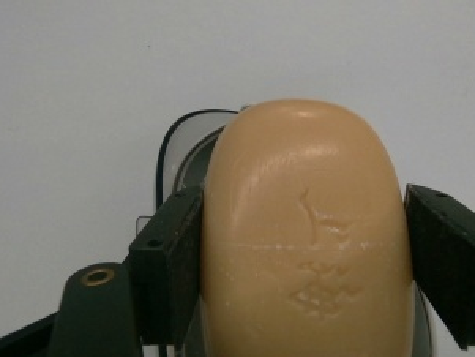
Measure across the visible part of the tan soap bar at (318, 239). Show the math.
Real size ≈ 5.3 cm
Edge pixels: (202, 239), (407, 239)
Apparent size = 407 - 202 = 205 px
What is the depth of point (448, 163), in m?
0.195
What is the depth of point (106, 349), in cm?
5.0
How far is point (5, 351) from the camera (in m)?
0.061
